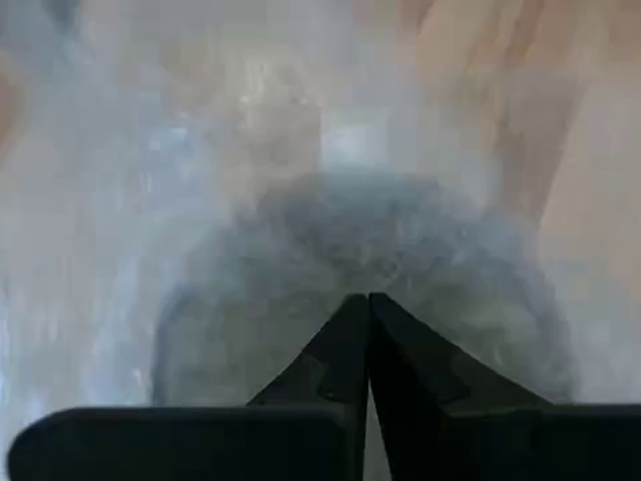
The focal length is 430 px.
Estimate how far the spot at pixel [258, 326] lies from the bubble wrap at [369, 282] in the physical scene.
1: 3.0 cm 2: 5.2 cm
2: 5.2 cm
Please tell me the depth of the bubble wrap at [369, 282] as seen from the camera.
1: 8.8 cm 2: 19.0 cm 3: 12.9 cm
2: 19.0 cm
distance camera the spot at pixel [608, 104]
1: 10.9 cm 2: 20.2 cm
2: 20.2 cm
